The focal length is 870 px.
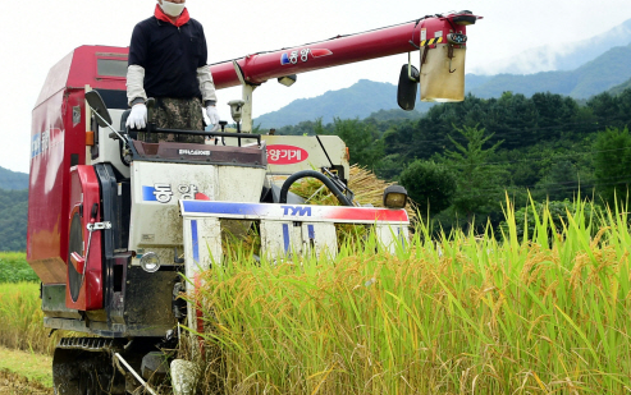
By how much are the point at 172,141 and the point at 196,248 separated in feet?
4.41

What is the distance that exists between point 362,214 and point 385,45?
4.23 m

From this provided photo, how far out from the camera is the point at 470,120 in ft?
162

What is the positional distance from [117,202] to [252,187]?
3.24 ft

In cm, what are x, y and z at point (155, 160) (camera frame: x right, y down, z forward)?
(-110, -25, 588)

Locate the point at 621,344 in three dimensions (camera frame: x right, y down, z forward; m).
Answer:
(1.10, 0.53, 3.19)

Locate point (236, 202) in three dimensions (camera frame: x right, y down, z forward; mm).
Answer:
(-525, 34, 5703)

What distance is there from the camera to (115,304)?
563cm

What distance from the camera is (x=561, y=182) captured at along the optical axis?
109 feet

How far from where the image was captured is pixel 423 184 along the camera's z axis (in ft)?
94.6

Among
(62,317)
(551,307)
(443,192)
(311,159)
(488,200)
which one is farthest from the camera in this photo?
(488,200)

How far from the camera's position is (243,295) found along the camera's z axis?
4869 mm

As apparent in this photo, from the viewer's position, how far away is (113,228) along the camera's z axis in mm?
5828

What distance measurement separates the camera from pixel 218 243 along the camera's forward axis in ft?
18.3

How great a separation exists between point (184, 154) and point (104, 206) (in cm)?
66

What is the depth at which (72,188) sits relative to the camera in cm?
640

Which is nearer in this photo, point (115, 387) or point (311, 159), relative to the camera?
point (115, 387)

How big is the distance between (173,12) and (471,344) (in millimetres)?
3985

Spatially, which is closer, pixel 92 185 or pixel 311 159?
pixel 92 185

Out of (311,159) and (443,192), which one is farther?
(443,192)

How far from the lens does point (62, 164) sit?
687cm

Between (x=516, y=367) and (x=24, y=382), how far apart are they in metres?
6.43

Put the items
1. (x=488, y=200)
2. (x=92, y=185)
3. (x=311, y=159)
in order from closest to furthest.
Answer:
1. (x=92, y=185)
2. (x=311, y=159)
3. (x=488, y=200)
